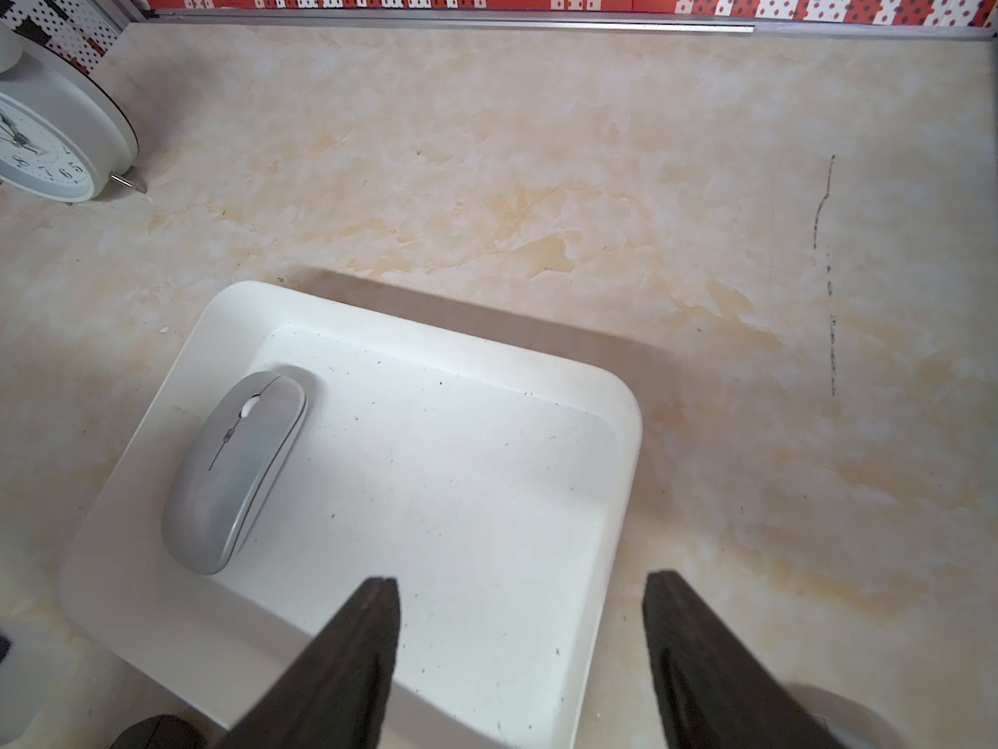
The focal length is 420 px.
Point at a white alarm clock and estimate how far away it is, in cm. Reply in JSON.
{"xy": [17, 137], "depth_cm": 33.6}
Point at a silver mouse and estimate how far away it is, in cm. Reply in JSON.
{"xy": [236, 467], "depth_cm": 23.8}
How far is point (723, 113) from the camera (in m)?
0.290
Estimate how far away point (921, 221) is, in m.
0.236
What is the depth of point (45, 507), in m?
0.289
